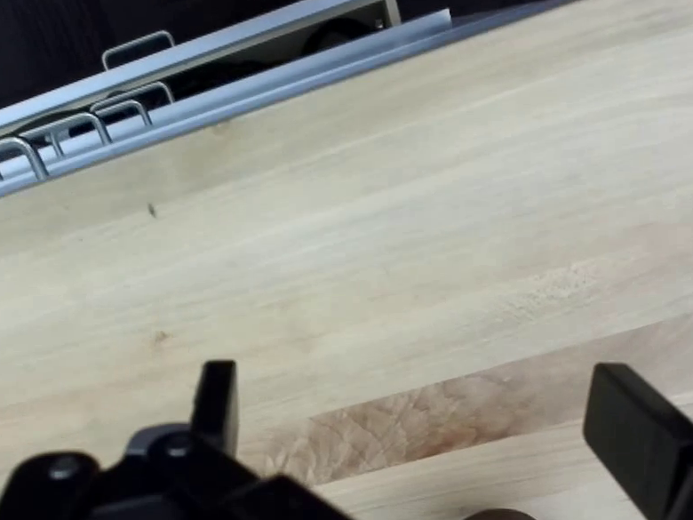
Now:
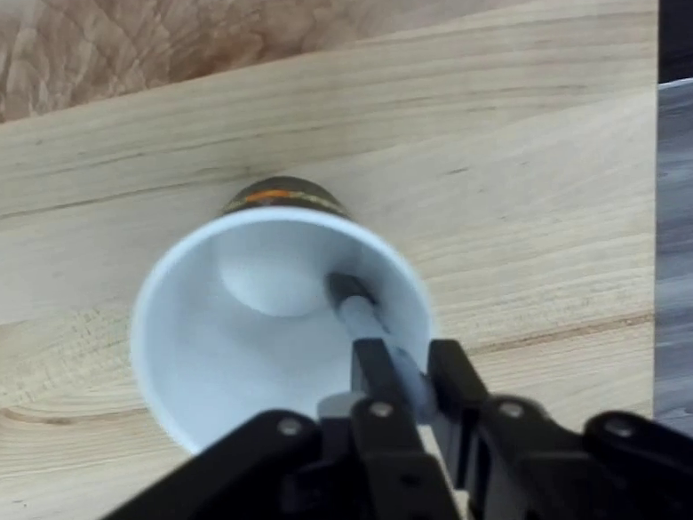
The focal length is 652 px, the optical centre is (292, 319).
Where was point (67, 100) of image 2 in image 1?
[327, 478]
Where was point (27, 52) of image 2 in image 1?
[300, 452]
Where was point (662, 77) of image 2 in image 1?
out of view
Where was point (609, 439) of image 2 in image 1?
on the gripper
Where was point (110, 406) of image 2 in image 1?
out of view
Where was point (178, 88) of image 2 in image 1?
[412, 464]
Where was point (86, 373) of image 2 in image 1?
out of view
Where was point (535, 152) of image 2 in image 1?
hidden
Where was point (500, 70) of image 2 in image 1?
hidden
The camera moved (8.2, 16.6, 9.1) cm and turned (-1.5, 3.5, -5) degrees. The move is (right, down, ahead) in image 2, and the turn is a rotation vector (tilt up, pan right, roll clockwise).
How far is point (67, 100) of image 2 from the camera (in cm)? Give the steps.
Same point in image 1: (327, 478)
Lens distortion: small
Corrected for the turn = (327, 478) rotated by (1.5, -3.5, 5) degrees = (274, 461)
Shift in y = 461 - 100 = 361 px
Pixels from centre = 461 - 319 = 142 px
Depth = (focal length × move down - pixels from centre × move ahead) / shift = (652 × 16.6 - 142 × 9.1) / 361 = (10823.2 - 1292.2) / 361 = 9531 / 361 = 26.4 cm
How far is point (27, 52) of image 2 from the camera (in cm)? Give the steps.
Same point in image 1: (300, 452)
Lens distortion: small
Corrected for the turn = (300, 452) rotated by (1.5, -3.5, 5) degrees = (249, 433)
Shift in y = 433 - 52 = 381 px
Pixels from centre = 433 - 319 = 114 px
Depth = (focal length × move down - pixels from centre × move ahead) / shift = (652 × 16.6 - 114 × 9.1) / 381 = (10823.2 - 1037.4) / 381 = 9785.8 / 381 = 25.7 cm
